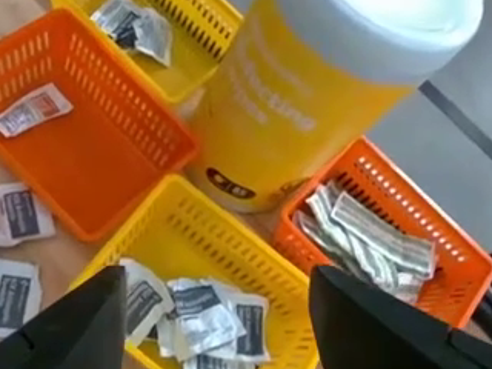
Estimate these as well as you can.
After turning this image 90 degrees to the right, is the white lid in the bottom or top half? Bottom.
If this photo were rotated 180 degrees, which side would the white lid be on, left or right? Left.
